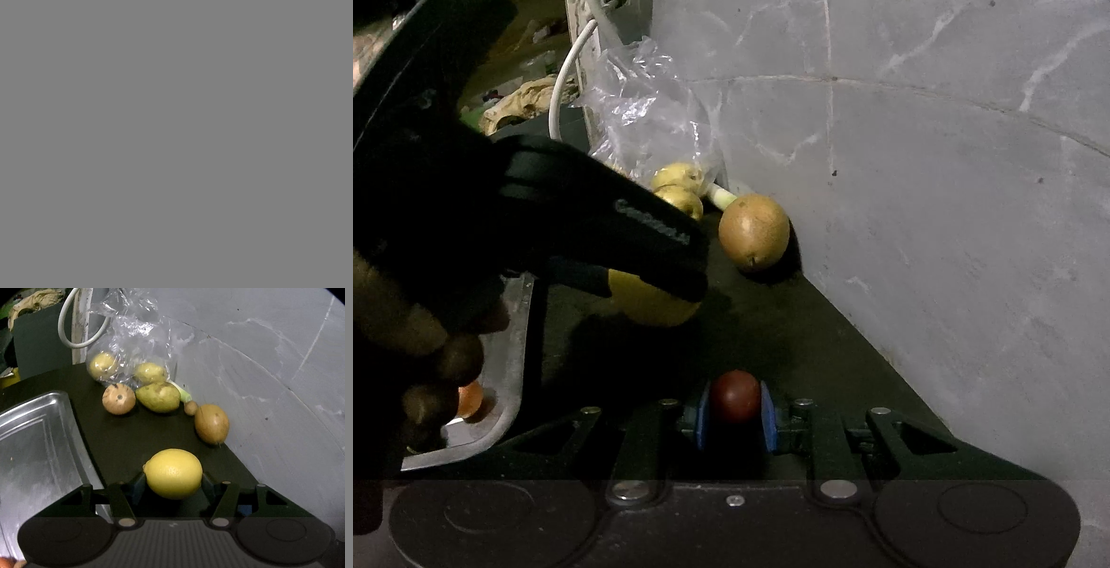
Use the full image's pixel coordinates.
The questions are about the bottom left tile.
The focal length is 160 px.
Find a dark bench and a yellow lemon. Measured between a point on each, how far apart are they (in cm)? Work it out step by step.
Dark bench: at (129, 436), depth ≈ 22.3 cm
Yellow lemon: at (173, 473), depth ≈ 13.9 cm
Difference in the image plane ≈ 7.1 cm
Depth difference = 22.3 - 13.9 = 8.4 cm
Distance = √(difference in the image plane² + depth difference²) = √(7.1² + 8.4²) = 11.0 cm
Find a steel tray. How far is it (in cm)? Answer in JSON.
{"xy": [36, 438], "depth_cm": 16.8}
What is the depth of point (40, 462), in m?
0.152
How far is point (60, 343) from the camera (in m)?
0.637
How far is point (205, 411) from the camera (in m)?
0.230
